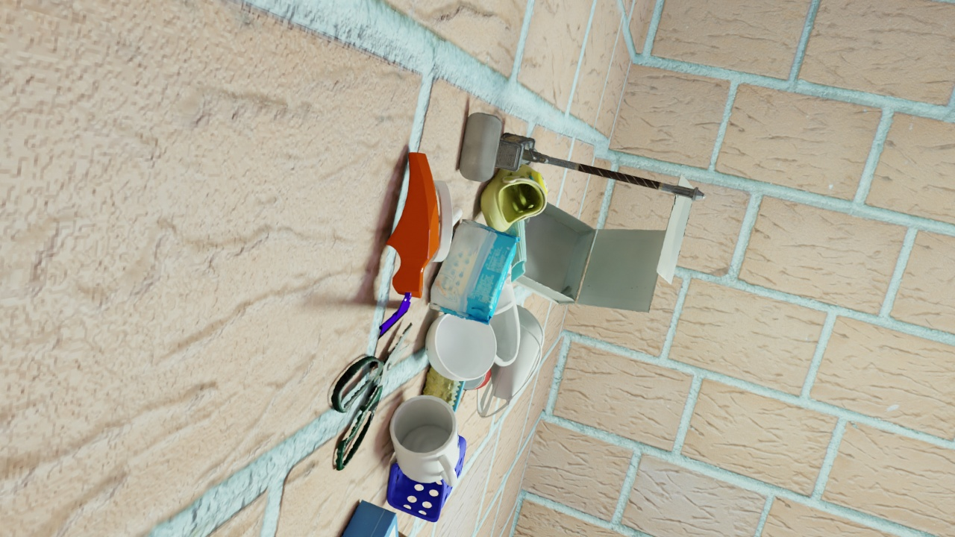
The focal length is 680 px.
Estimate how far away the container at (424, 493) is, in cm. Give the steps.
Endpoints: (460, 435), (427, 520)
Real span ≈ 13.9 cm
Span in pixels = √((460 − 427)² + (520 − 435)²) = 91 px
Distance from the camera = focal length × real span / span in pixels = 680 × 13.9 / 91 = 103.9 cm
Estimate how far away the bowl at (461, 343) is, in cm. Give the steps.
Endpoints: (425, 346), (496, 346)
Real span ≈ 10.4 cm
Span in pixels = 496 − 425 = 71 px
Distance from the camera = focal length × real span / span in pixels = 680 × 10.4 / 71 = 99.6 cm
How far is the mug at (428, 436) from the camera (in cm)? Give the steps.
Endpoints: (424, 394), (424, 483)
Real span ≈ 12.3 cm
Span in pixels = 483 − 394 = 89 px
Distance from the camera = focal length × real span / span in pixels = 680 × 12.3 / 89 = 94.0 cm
